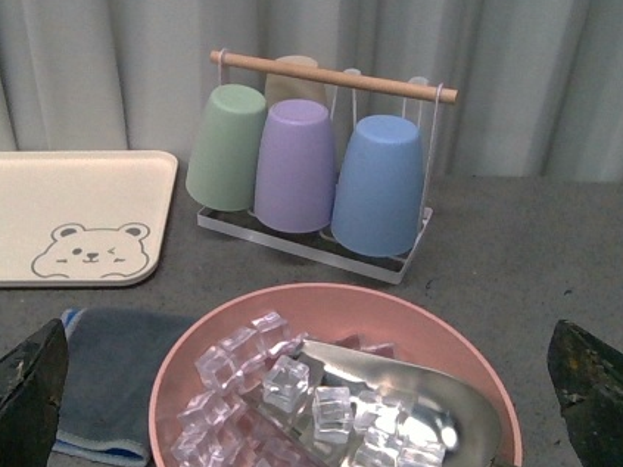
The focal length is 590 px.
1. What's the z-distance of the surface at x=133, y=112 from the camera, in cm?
Approximately 72.1 centimetres.
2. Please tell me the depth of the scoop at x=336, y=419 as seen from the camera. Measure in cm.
34.1 centimetres.
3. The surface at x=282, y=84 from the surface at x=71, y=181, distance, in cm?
About 30.1 centimetres, straight-line.
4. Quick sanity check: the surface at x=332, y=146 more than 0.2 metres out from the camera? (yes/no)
yes
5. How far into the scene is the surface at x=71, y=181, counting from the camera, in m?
Looks like 0.701 metres.
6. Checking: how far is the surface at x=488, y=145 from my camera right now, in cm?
Around 78.7 centimetres.
